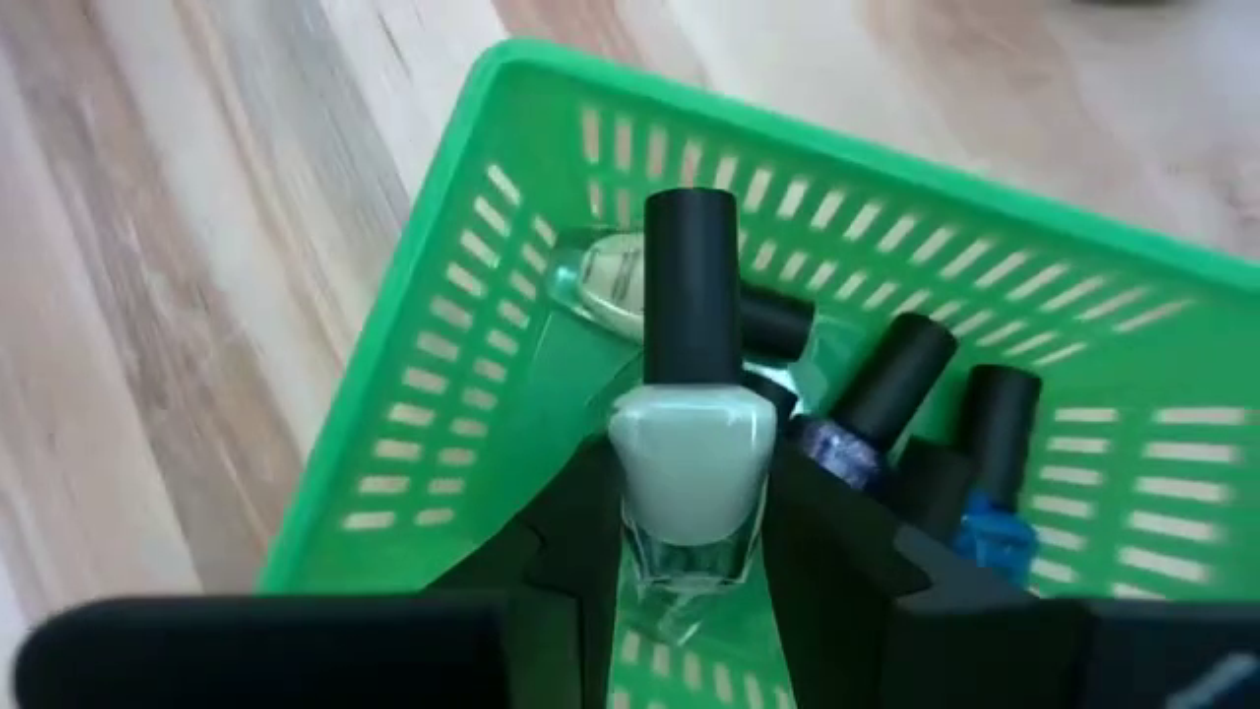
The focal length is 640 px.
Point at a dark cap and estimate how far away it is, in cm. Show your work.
Position in the image: (690, 213)
Edges: (692, 190), (692, 383)
Size in the image = 383 - 190 = 193 px
True size: about 3.0 cm
Depth = focal length * true size / size in the image = 640 * 3.0 / 193 = 9.9 cm
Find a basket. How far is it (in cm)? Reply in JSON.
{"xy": [1077, 298], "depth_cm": 12.2}
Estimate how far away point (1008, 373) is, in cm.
14.3
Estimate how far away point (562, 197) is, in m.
0.144
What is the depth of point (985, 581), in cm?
6.0
